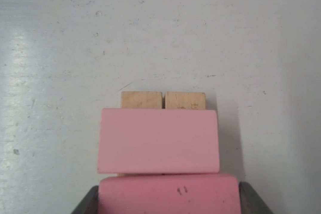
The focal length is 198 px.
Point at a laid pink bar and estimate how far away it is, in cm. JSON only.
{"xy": [158, 141], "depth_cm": 10.0}
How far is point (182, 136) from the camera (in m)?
0.103
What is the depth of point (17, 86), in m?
0.132
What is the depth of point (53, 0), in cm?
15.1
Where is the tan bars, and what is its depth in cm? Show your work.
Pixel: (141, 100)
Edges: (121, 99), (162, 100)
Size in pixels = √((162 − 121)² + (100 − 99)²) = 41 px
Physical size ≈ 2.5 cm
Depth = focal length × physical size / size in pixels = 198 × 2.5 / 41 = 12.1 cm
